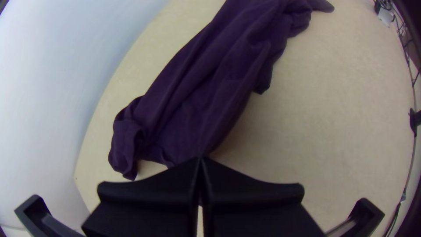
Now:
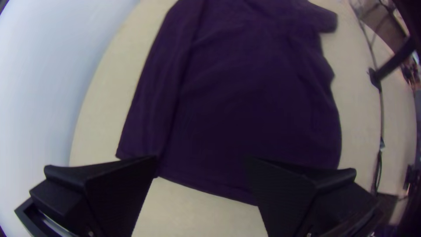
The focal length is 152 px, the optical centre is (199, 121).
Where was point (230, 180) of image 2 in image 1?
hidden
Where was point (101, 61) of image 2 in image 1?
[130, 49]
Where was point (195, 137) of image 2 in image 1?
[220, 158]
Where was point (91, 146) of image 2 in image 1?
[105, 138]
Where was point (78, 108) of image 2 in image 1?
[99, 94]
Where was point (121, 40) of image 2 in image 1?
[154, 29]
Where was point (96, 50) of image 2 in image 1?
[126, 37]
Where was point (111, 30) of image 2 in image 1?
[145, 18]
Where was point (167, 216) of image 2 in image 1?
hidden
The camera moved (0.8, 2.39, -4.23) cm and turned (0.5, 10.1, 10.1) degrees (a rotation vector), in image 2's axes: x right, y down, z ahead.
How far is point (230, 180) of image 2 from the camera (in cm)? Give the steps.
Match in image 1: hidden, so can't triangulate
Estimated depth ≈ 21.4 cm
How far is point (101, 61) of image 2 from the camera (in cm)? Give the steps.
Match in image 1: (130, 49)
Lens distortion: too large to triangulate
Estimated depth ≈ 37.0 cm
